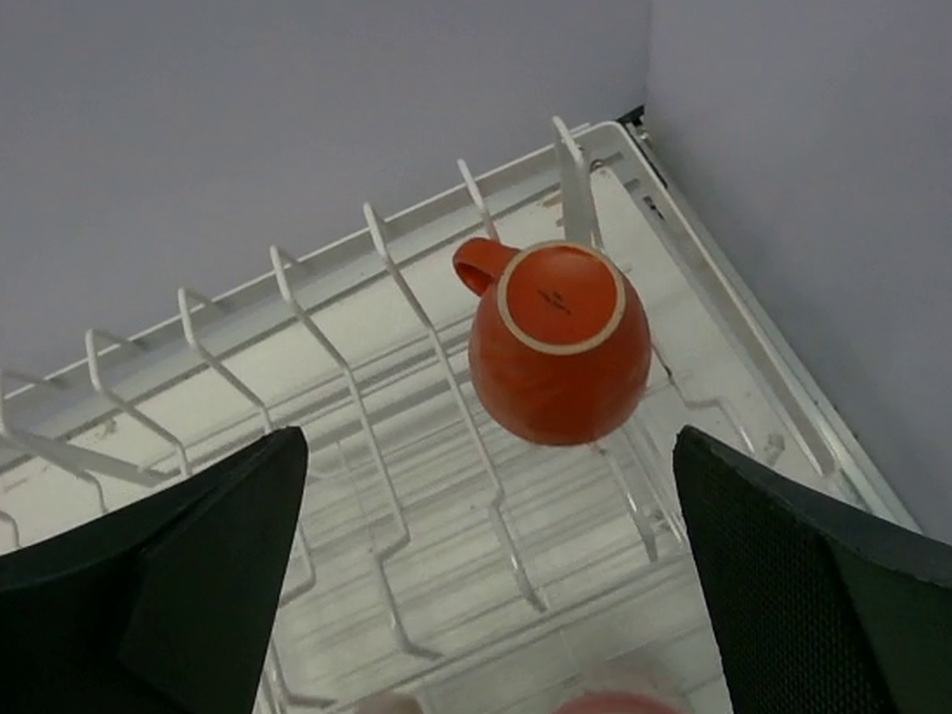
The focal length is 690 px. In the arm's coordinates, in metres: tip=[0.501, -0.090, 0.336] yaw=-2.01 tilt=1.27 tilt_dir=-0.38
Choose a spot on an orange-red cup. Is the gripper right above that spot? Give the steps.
Orange-red cup: pixel (559, 340)
Spot straight below the gripper: (582, 547)
Gap right in the image ≈ 0.014 m, after correcting for the viewing angle (in raw pixels, the point is left of the landing spot)
Gap up in the image ≈ 0.033 m
Image right, in the arm's axes = (cos(yaw), sin(yaw)) = (cos(-2.01), sin(-2.01)) = (-0.425, -0.905)
Image up, in the arm's axes = (-sin(yaw), cos(yaw)) = (0.905, -0.425)
Move = gap right × image right + gap up × image up = 0.014 × (-0.425, -0.905) + 0.033 × (0.905, -0.425) = (0.024, -0.027) m
New position = tip + move = (0.501, -0.090) + (0.024, -0.027) = (0.525, -0.117) m
Distance to move = √(0.024² + (-0.027)²) = 0.036 m
Lined up (within 0.02 m)? 0.036 ≥ 0.02, so no
